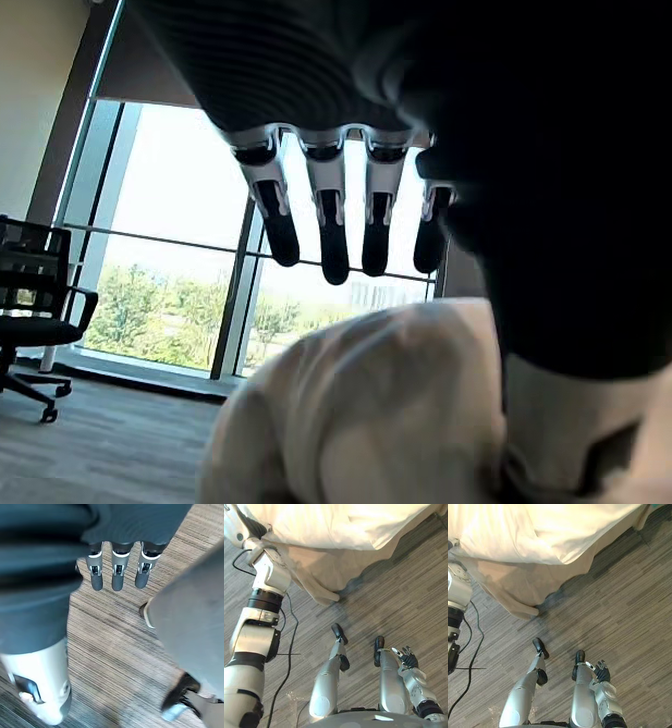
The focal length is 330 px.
Operator: Depth to the black office chair @ <24, 306>, please. Round it.
Robot: 166 centimetres
Operator: Where along the depth axis is point <492, 371>, counting from the camera? Round it.
Robot: 12 centimetres
Operator: Range to point <507, 383>? Round it.
Robot: 9 centimetres
Operator: Depth to point <247, 35>, please. Round it.
Robot: 6 centimetres
